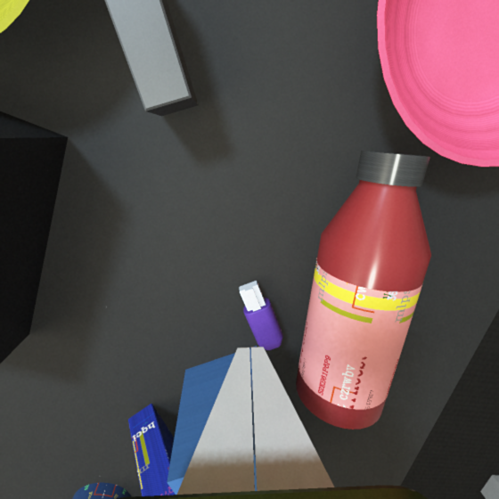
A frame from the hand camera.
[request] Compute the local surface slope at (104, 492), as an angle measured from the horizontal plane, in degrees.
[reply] 89
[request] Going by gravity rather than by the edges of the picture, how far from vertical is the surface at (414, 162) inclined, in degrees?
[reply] 83
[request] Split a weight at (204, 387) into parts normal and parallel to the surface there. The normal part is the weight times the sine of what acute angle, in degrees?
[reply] 0
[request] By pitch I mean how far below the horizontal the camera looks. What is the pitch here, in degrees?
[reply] 69
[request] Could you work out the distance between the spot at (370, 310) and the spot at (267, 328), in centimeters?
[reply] 7
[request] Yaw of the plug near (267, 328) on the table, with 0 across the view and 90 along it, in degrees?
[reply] 70
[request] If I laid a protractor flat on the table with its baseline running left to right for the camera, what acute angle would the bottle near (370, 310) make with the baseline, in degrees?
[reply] 85
